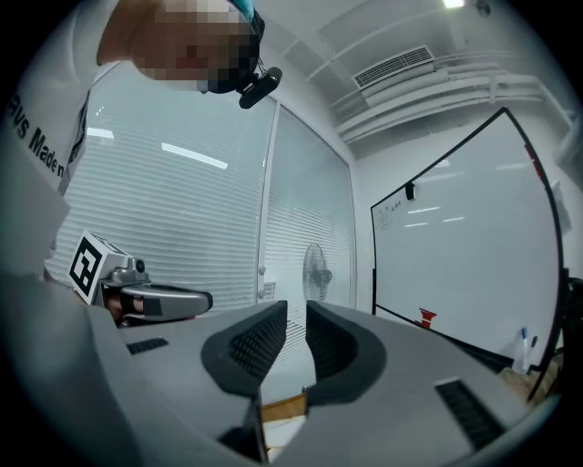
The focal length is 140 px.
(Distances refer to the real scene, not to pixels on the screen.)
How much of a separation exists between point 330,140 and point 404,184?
87.8 centimetres

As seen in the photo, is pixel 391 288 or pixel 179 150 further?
pixel 391 288

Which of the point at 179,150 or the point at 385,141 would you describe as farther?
the point at 385,141

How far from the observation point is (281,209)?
0.725 m

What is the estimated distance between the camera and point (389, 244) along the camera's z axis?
0.880 metres

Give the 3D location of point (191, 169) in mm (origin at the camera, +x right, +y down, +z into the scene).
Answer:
(-405, -257, 439)

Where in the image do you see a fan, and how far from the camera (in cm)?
[316,265], 87.1 cm

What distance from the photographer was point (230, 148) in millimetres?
552

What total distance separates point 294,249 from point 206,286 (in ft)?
1.541

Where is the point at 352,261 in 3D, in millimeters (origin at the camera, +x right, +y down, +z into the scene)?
(553, 261, 1228)

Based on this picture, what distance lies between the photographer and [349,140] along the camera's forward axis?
1.392 m

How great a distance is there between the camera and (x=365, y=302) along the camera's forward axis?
1.235 meters

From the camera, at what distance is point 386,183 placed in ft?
4.225

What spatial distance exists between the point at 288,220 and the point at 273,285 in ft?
1.157

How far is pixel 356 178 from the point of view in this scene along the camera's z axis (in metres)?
1.517

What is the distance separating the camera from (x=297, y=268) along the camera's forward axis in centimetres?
75.5

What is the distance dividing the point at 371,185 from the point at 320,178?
2.689ft

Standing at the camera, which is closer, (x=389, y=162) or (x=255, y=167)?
(x=255, y=167)
